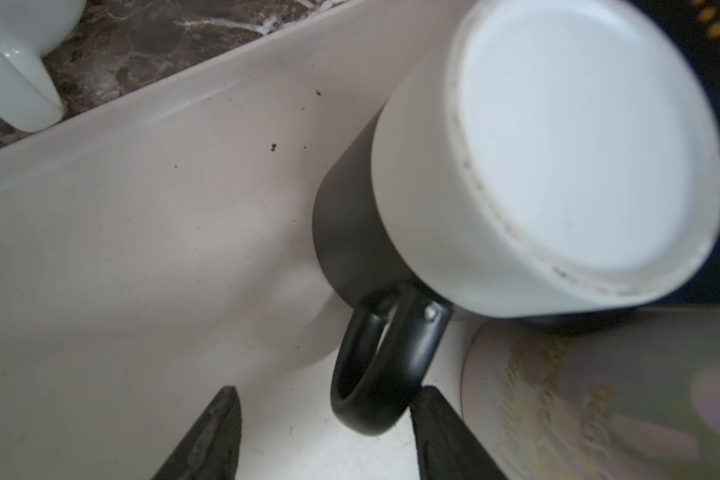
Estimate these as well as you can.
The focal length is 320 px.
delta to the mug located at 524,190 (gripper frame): 3.7 centimetres right, then 6.6 centimetres up, then 0.6 centimetres back
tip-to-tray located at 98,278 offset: 9.4 centimetres left, then 0.9 centimetres up, then 5.0 centimetres forward
